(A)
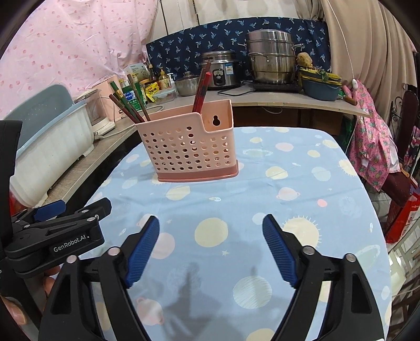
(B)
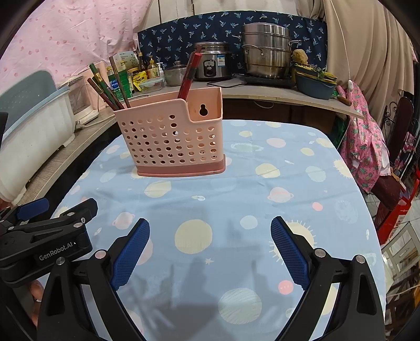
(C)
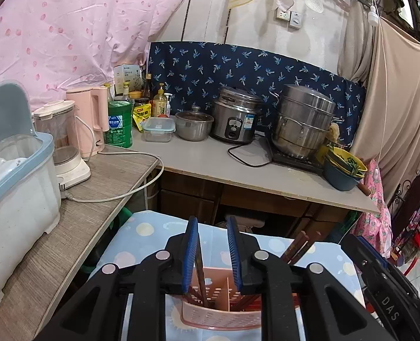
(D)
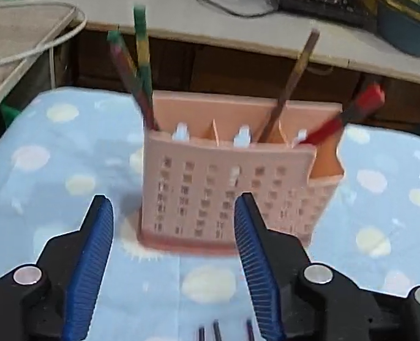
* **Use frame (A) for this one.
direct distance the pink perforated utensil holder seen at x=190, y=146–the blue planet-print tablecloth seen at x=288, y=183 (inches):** 7.9
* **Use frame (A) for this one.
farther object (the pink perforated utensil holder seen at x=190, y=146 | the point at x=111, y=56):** point at x=111, y=56
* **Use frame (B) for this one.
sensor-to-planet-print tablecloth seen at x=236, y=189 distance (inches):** 10.6
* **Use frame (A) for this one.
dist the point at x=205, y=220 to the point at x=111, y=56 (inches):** 46.3
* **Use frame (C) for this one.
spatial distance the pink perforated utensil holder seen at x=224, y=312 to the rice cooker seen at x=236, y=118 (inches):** 30.7
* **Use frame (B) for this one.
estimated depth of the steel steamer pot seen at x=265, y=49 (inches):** 23.2
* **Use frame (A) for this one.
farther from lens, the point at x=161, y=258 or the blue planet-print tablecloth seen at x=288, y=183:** blue planet-print tablecloth seen at x=288, y=183
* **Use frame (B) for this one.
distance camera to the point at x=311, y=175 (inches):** 10.8
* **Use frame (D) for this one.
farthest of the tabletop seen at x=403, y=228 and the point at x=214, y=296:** tabletop seen at x=403, y=228
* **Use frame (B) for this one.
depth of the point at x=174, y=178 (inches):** 11.8
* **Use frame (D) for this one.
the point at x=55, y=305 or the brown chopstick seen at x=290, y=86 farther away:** brown chopstick seen at x=290, y=86
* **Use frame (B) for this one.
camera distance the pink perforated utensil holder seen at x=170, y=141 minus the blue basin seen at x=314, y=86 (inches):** -12.2
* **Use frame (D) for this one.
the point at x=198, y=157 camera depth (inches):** 11.5
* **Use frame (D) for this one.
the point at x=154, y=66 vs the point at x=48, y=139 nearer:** point at x=48, y=139
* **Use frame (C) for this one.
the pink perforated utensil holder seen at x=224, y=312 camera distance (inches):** 6.6
